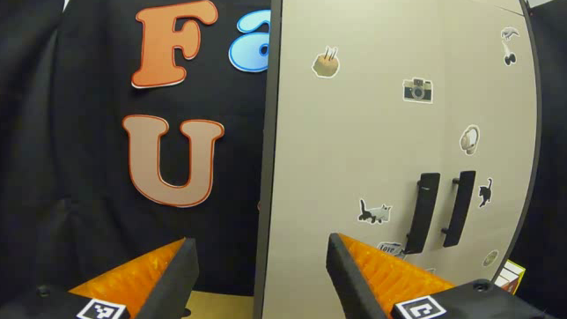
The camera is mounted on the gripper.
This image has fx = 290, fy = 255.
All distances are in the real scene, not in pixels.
Input: how far the spot at [172, 92] from the spot at [376, 163]
No need to be exact.
Output: 62 cm.
Input: From this vantage point, how far off is the spot at [172, 92]? No need to be exact.
Output: 75 cm.
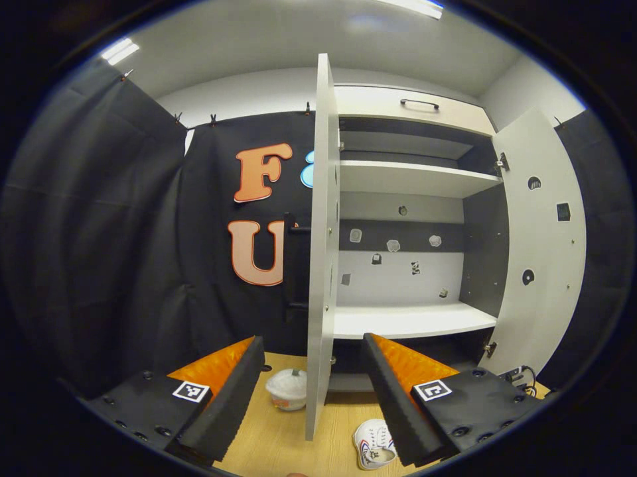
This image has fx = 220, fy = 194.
Input: how far the spot at [174, 175] from the spot at [387, 212]
No need to be exact.
Output: 103 cm.
Input: From this vantage point, how far off is the spot at [277, 133]? No need to be exact.
Output: 94 cm.
